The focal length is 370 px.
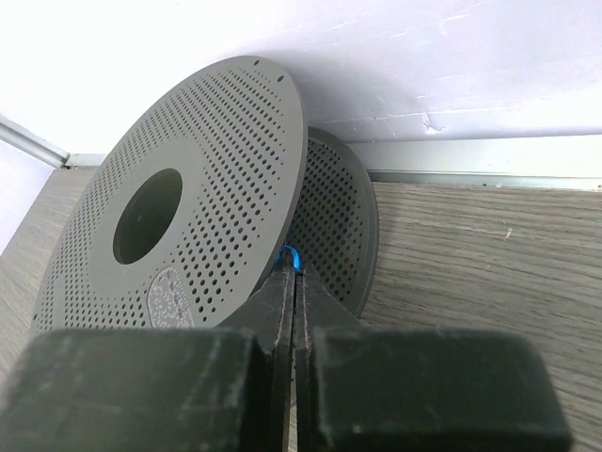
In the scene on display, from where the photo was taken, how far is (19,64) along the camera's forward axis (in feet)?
1.12

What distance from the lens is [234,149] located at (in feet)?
0.54

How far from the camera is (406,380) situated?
0.03 meters

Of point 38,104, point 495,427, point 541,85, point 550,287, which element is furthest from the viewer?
point 38,104

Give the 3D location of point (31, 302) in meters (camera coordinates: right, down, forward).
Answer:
(-0.292, 0.083, 0.392)

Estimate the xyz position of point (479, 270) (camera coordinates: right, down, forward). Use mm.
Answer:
(69, 18, 143)

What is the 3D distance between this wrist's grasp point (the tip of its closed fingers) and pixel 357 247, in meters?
0.04

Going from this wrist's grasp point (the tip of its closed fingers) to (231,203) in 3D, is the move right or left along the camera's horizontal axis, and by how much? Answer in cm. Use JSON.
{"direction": "left", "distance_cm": 2.6}

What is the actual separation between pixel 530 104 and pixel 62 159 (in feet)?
2.31

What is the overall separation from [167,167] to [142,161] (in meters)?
0.03

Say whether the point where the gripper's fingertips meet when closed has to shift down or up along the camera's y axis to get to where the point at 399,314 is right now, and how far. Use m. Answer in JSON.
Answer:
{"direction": "down", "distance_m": 0.019}

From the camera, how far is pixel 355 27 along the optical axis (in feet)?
0.52

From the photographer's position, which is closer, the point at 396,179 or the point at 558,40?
the point at 558,40

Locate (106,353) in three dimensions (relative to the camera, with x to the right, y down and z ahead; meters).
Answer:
(-0.018, 0.012, 0.033)

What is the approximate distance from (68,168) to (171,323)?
58.4cm

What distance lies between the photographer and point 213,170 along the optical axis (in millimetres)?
168

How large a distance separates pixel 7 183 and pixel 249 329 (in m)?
0.71

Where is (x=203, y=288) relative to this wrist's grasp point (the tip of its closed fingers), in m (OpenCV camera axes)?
(-0.033, 0.005, -0.015)

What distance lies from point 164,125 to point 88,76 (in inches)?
5.68

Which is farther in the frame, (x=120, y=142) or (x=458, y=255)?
(x=120, y=142)

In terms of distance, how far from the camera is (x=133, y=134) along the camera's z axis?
0.814 ft

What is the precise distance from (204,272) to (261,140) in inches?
2.37

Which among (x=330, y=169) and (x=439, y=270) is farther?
(x=330, y=169)

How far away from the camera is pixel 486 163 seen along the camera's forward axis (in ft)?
0.55

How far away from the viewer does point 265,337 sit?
7.5 cm

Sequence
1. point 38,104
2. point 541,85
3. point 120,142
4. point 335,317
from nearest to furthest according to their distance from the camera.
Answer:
point 335,317
point 541,85
point 120,142
point 38,104

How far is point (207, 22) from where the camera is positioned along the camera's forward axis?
19.1cm
